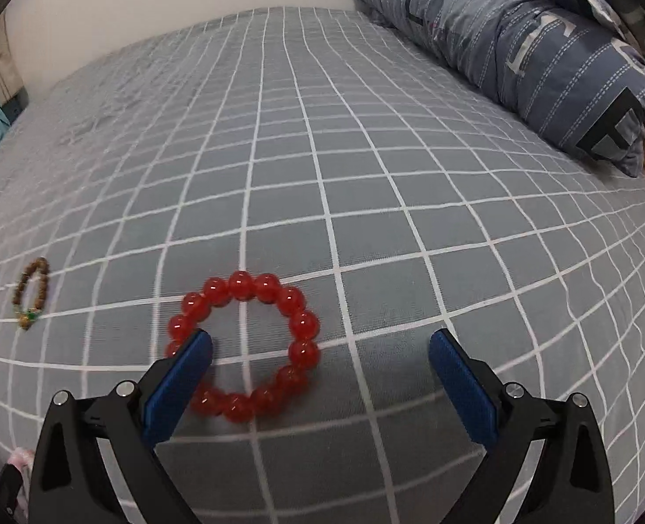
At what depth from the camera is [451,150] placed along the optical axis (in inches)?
8.34

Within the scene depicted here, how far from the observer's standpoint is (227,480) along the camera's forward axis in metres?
0.079

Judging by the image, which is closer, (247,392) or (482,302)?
(247,392)

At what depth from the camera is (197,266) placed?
0.450ft

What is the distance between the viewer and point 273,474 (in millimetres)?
83

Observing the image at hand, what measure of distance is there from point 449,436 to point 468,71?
1.808 feet

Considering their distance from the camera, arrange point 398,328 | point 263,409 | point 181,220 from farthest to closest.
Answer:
point 181,220 > point 398,328 > point 263,409

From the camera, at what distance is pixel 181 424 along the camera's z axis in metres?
0.091

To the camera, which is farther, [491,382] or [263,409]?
[263,409]

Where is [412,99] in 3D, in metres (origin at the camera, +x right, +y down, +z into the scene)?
(0.115, -0.209, 0.290)

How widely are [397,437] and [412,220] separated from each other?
0.394 feet

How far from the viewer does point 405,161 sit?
0.643 feet

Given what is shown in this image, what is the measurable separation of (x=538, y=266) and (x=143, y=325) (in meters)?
0.236

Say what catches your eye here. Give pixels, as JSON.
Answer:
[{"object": "folded blue striped quilt", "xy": [536, 51]}, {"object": "red bead bracelet", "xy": [246, 345]}]

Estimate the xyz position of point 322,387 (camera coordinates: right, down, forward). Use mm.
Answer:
(0, 53, 105)

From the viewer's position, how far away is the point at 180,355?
86 mm

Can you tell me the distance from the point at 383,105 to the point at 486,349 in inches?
10.73

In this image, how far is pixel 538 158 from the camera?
223mm
